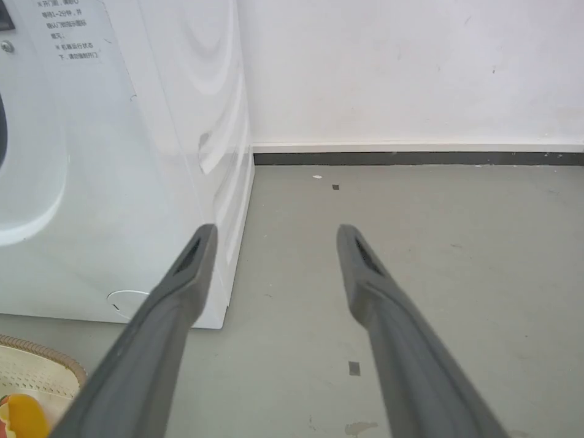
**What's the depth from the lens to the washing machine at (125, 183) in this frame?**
276 mm

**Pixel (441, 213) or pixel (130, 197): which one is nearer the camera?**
pixel (130, 197)

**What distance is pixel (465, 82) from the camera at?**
703 mm

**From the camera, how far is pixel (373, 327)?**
80 mm

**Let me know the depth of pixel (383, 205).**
751 mm

